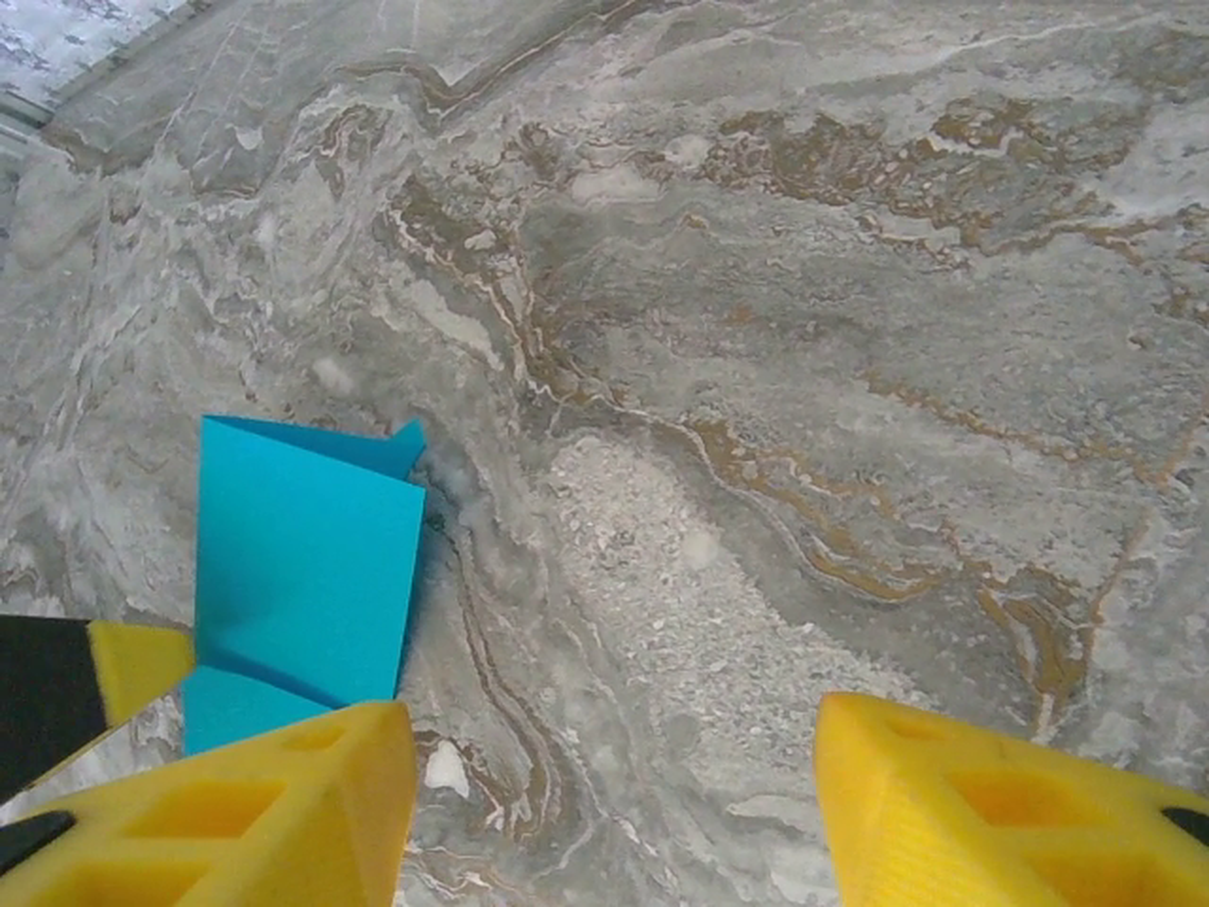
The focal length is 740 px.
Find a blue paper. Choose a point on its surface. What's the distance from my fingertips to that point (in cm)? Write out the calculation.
Where the fingertips would meet: pixel (615, 733), depth ≈ 9.3 cm
Blue paper: pixel (308, 511), depth ≈ 27.5 cm
Ahead = object depth - fingertip depth = 27.5 - 9.3 = 18.2 cm
Right of the fingertips ≈ -11.3 cm
Down from the fingertips ≈ -1.4 cm
Total distance = √(ahead² + right² + down²) = √(18.2² + (-11.3)² + (-1.4)²) = 21.5 cm
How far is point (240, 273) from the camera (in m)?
0.40
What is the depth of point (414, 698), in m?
0.28
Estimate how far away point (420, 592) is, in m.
0.29
